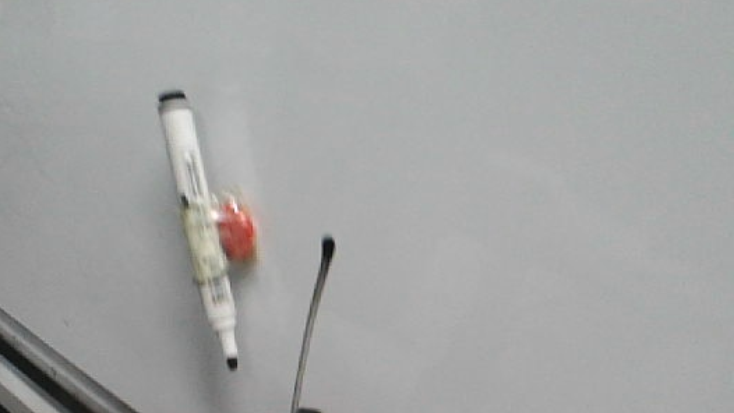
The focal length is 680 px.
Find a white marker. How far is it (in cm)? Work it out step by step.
Pixel: (177, 119)
Edge pixels: (171, 93), (232, 368)
Apparent size = √((232 - 171)² + (368 - 93)²) = 282 px
True size ≈ 13.3 cm
Distance = focal length × true size / apparent size = 680 × 13.3 / 282 = 32.1 cm
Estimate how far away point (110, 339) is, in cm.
41.4
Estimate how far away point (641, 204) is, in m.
0.219
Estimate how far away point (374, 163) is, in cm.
27.7
